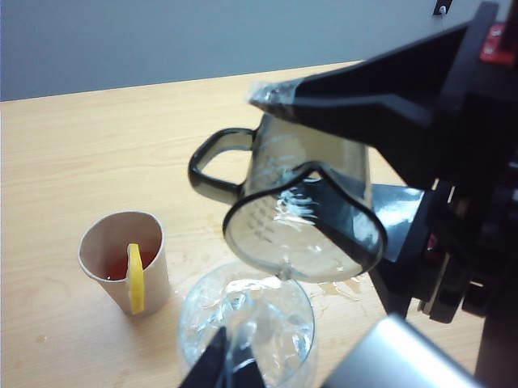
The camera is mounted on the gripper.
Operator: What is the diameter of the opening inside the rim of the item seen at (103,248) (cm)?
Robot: 7.0 cm
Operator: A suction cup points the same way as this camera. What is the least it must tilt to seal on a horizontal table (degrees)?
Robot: 42°
